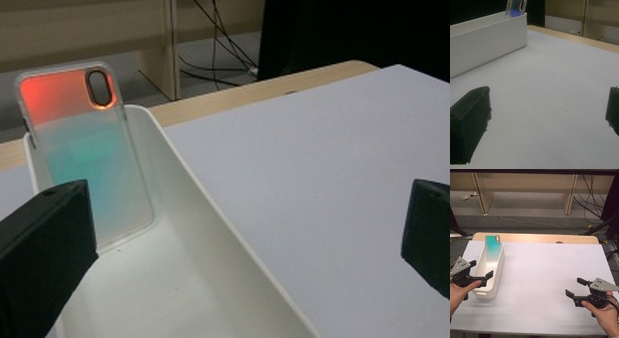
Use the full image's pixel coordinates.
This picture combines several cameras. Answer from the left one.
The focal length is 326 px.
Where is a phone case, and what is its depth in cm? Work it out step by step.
Position in the image: (85, 151)
Edge pixels: (57, 68), (106, 245)
Size in the image = √((106 − 57)² + (245 − 68)²) = 184 px
Physical size ≈ 15.1 cm
Depth = focal length × physical size ÷ size in the image = 326 × 15.1 ÷ 184 = 26.8 cm
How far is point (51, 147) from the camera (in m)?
0.256
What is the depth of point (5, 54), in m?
1.343
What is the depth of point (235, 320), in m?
0.220
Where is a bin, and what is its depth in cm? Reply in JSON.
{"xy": [220, 235], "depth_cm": 19.2}
